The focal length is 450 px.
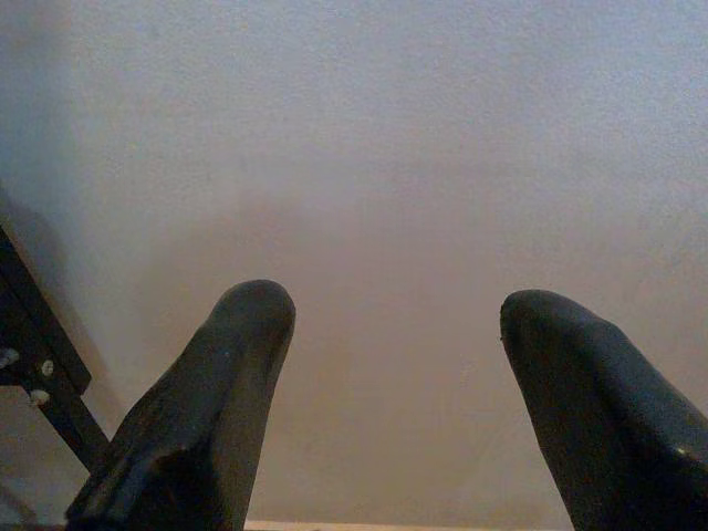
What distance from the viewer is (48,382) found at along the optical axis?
337 millimetres

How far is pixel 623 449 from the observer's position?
0.062m

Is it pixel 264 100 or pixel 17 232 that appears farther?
pixel 17 232

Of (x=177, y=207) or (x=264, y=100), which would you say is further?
(x=177, y=207)

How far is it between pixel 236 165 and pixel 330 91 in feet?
0.250

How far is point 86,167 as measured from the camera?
285mm

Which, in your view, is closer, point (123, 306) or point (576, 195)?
point (576, 195)

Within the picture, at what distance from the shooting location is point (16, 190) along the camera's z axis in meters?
0.296

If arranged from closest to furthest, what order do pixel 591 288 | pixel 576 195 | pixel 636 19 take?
pixel 636 19 < pixel 576 195 < pixel 591 288

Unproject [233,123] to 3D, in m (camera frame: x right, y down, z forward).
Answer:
(-0.073, -0.083, 0.264)

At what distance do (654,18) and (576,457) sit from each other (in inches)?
9.80

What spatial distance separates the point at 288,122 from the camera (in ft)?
0.864

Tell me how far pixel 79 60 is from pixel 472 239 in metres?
0.262

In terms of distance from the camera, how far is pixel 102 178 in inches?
11.38

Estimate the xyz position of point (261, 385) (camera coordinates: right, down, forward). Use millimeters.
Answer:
(-18, 22, 83)

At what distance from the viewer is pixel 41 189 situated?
29.5 centimetres

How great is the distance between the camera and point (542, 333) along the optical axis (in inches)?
3.35

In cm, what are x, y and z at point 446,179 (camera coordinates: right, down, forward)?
(5.7, -5.4, 28.9)

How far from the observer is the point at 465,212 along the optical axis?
305mm

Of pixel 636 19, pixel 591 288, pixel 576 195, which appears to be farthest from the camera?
pixel 591 288

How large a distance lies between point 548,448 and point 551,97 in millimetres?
226

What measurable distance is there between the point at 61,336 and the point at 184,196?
0.165 metres

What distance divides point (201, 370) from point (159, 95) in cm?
23.5
